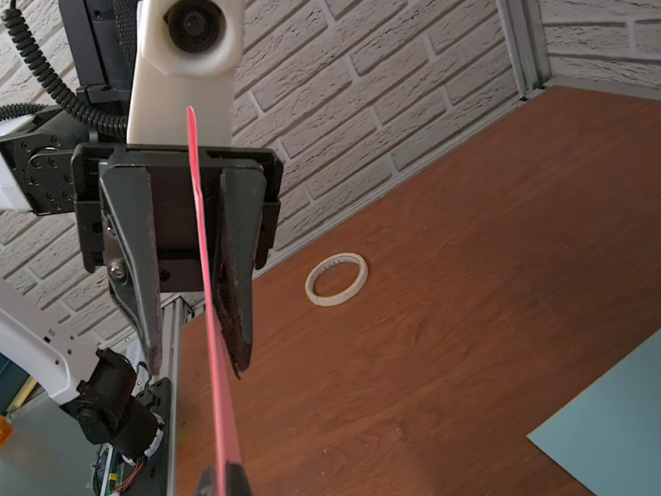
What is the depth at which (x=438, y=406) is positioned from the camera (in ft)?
1.28

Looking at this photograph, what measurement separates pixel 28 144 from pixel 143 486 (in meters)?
0.40

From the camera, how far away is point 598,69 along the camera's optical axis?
66.8 cm

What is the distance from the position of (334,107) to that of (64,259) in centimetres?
55.6

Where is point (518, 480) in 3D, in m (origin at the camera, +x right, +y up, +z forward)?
(0.131, -0.160, 0.329)

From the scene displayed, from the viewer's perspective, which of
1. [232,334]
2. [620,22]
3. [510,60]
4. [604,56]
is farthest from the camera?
[510,60]

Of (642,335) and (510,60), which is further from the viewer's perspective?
(510,60)

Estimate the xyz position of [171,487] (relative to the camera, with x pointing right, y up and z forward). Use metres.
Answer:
(-0.189, -0.269, 0.428)

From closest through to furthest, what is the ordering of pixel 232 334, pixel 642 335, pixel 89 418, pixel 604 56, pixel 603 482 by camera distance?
1. pixel 232 334
2. pixel 603 482
3. pixel 642 335
4. pixel 89 418
5. pixel 604 56

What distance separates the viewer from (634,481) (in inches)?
12.18

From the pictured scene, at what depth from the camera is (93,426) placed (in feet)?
1.36

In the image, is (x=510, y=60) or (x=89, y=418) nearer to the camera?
(x=89, y=418)

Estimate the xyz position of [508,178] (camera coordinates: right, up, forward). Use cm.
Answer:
(21.5, 8.1, 58.7)

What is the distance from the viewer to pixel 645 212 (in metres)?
0.47

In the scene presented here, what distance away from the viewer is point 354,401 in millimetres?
427

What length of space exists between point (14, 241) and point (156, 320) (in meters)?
0.69

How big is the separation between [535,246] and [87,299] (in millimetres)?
728

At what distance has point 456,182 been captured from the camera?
2.066 ft

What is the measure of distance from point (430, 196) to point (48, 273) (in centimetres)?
68.5

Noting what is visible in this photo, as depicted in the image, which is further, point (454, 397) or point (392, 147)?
point (392, 147)

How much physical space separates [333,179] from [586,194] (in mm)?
359

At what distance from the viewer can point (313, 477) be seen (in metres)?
0.38

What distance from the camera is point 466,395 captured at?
0.39 m
